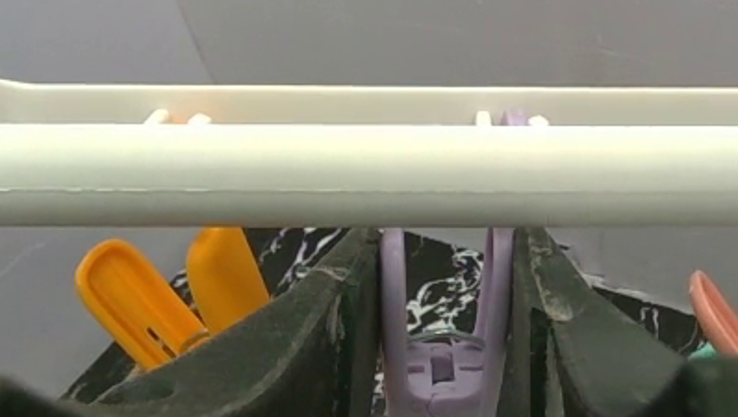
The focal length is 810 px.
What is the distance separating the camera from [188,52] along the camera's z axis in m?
0.790

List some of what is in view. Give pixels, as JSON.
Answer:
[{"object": "hanger bar", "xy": [351, 152]}, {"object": "purple clip", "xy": [447, 336]}]

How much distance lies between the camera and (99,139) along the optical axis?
0.438ft

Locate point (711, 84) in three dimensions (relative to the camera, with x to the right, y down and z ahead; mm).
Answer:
(224, -81, 497)

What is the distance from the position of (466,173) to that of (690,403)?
95 millimetres

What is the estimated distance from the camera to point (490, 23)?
0.570m

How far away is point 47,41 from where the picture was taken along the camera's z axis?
0.675 metres

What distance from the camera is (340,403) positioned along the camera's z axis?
0.099m

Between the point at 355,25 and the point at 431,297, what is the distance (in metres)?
0.247

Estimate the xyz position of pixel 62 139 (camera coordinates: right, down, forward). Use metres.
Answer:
(-0.047, -0.011, 0.133)

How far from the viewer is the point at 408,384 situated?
14.9 cm

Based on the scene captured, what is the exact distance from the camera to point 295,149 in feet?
0.434

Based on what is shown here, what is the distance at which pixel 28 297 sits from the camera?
737 millimetres

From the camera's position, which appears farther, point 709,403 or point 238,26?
point 238,26

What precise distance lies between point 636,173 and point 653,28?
410 millimetres

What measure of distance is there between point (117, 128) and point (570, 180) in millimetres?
73

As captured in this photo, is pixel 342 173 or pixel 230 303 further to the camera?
pixel 230 303

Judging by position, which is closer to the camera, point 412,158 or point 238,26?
point 412,158
